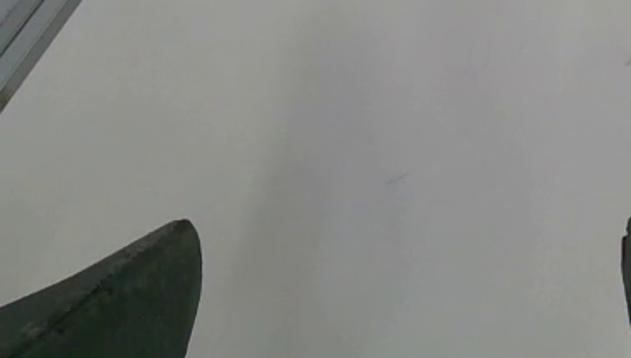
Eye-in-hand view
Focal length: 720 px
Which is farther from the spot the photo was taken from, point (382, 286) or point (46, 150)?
Point (46, 150).
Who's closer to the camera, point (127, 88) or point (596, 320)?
Point (596, 320).
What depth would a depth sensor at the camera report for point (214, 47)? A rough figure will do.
13 in.
